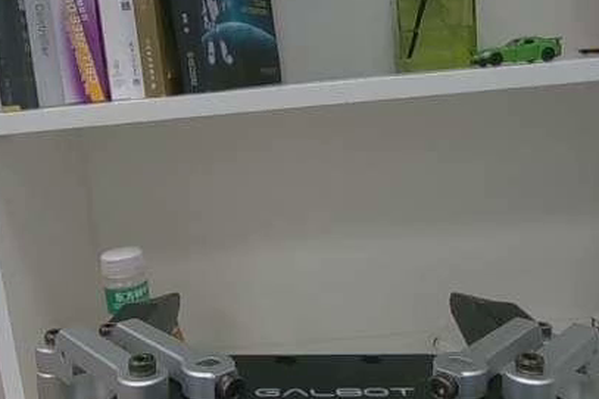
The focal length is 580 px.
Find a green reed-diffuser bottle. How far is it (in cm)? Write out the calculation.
Position in the image: (436, 16)
Edges: (396, 18), (476, 18)
Size in pixels = 476 - 396 = 80 px
Actual size ~ 8.9 cm
Depth = focal length * actual size / size in pixels = 580 * 8.9 / 80 = 64.5 cm
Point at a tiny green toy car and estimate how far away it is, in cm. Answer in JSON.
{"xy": [530, 49], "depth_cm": 52.4}
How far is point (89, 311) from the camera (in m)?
0.705
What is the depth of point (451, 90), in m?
0.453
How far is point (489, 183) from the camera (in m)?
0.730
